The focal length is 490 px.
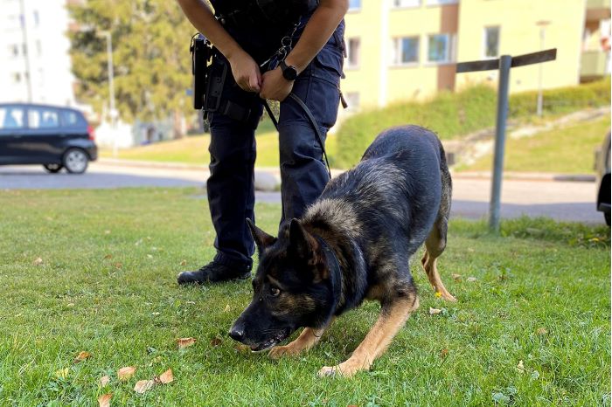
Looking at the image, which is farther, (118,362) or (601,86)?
(601,86)

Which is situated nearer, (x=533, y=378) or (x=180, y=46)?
(x=533, y=378)

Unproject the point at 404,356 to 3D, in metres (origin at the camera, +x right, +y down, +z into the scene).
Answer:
(0.50, 0.78, 2.50)

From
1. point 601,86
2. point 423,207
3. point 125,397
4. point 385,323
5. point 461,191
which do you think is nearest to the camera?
point 125,397

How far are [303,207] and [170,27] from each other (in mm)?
39478

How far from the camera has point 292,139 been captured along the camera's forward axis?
2.90 m

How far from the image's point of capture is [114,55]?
126 feet

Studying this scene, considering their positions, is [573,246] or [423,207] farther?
[573,246]

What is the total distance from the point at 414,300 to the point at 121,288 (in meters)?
2.05

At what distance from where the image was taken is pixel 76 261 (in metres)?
4.16

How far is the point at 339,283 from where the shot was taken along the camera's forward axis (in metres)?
2.39

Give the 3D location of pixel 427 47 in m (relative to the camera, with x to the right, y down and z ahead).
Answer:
(6.86, -8.78, 27.86)

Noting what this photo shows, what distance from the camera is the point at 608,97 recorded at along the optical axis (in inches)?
840

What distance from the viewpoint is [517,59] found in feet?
18.5

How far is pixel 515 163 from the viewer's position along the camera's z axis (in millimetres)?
18625

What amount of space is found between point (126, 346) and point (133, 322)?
364 mm

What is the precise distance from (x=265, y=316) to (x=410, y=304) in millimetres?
780

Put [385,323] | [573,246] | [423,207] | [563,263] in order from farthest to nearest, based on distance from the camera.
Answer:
[573,246] → [563,263] → [423,207] → [385,323]

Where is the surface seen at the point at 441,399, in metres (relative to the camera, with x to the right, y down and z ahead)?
(0.56, 0.81, 2.04)

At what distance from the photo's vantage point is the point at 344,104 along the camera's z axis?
352 cm

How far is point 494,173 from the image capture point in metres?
6.01

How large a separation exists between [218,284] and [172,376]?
4.74 feet

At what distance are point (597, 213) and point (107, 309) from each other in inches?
304
